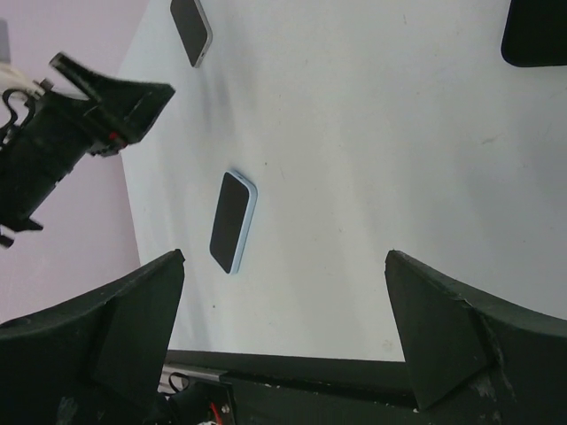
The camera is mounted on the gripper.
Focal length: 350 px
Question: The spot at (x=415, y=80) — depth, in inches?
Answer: I'd say 11.3 inches.

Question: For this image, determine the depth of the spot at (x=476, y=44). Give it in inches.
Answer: Depth: 9.8 inches.

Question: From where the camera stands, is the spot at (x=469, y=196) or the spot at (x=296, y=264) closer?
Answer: I'd say the spot at (x=469, y=196).

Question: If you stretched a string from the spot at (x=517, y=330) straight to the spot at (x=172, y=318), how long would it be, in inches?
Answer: Best guess: 4.4 inches.

